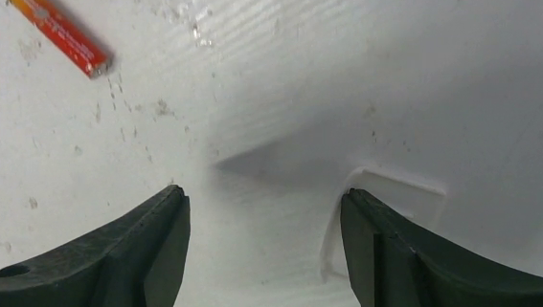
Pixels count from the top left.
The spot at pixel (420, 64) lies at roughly thirteen centimetres from the camera.
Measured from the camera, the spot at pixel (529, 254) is fourteen centimetres away.
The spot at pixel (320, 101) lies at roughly fourteen centimetres from the camera.
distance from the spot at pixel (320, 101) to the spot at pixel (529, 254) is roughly nine centimetres
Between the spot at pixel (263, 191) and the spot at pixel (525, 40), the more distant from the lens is the spot at pixel (263, 191).
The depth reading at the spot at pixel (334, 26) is thirteen centimetres.
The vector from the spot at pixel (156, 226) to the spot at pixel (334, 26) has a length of eight centimetres.
